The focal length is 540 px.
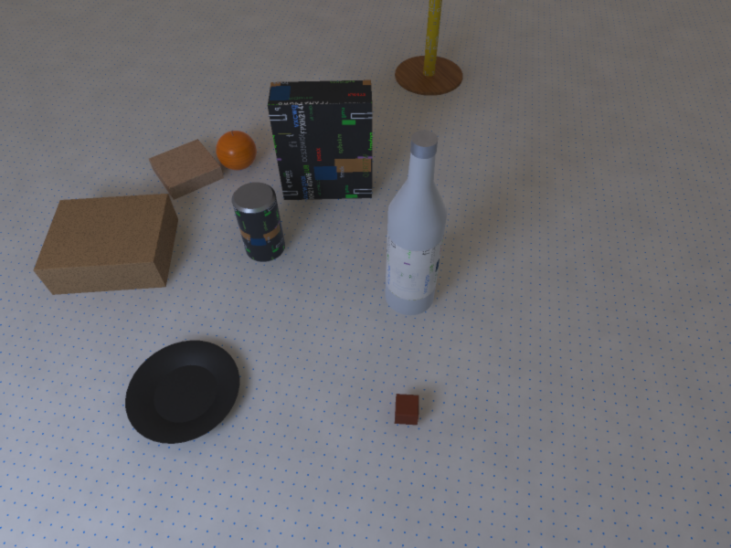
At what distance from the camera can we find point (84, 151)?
1.063 m

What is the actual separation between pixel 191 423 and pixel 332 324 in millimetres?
238

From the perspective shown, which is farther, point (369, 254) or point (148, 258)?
point (369, 254)

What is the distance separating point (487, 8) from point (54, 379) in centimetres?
130.3

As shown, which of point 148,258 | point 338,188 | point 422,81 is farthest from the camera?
point 422,81

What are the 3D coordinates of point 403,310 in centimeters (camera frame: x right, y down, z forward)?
(5.7, 5.4, 81.0)

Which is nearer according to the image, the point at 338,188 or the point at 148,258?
the point at 148,258

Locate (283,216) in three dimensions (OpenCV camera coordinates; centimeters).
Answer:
(-14.4, -10.2, 94.9)

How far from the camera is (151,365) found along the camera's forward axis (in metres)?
0.753

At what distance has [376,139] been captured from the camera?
107.8 cm

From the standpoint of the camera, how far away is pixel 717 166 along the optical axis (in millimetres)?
1020

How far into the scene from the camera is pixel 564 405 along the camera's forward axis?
72.6cm

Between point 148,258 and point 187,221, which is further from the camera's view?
point 187,221

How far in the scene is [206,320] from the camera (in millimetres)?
816

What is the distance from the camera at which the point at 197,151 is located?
1.015 metres

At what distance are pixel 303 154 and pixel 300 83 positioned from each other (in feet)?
0.365

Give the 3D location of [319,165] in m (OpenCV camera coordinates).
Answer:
(-0.078, -0.183, 0.911)

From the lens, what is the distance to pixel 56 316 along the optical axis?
822 millimetres

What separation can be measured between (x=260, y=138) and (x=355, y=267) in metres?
0.386

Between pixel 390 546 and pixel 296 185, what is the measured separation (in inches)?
23.23

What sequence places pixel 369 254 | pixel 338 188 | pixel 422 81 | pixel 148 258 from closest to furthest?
pixel 148 258
pixel 369 254
pixel 338 188
pixel 422 81

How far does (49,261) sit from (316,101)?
0.467 m

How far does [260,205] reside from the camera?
0.794 metres
